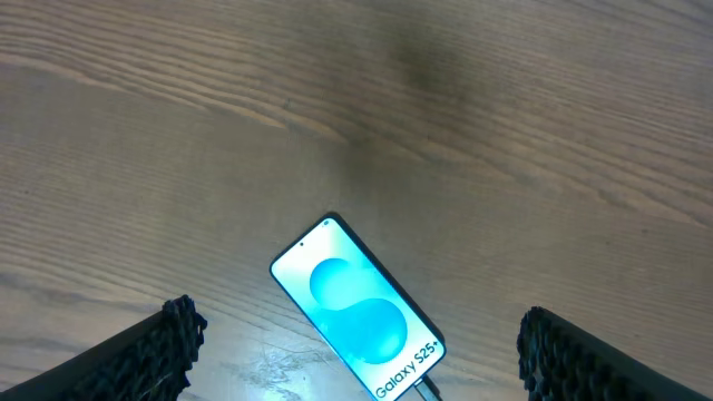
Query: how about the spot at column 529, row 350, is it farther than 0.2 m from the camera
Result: nope
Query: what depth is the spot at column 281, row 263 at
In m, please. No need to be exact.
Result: 0.32 m
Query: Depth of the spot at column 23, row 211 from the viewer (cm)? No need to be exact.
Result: 33 cm
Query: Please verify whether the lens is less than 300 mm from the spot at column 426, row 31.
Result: nope
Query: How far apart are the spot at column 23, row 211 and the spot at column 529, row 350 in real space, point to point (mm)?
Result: 420 mm
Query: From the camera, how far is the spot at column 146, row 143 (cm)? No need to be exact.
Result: 34 cm
